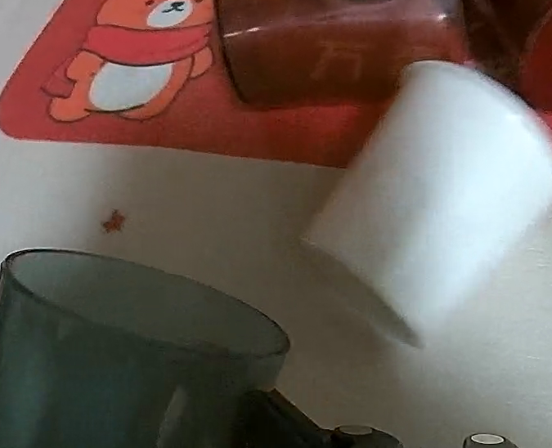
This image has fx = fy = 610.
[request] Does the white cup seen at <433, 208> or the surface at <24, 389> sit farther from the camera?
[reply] the white cup seen at <433, 208>
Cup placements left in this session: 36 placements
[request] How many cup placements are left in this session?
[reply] 36 placements
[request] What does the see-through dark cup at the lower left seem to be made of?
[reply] Glass or clear plastic
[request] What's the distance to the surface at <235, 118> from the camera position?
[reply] 26.6 cm
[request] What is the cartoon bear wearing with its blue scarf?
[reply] The scarf is red, not blue
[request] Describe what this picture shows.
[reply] A tilted white cup, a see-through dark greenish cup and a reddish-brown see-through container are on a pale surface with a red patch and a cartoon bear.
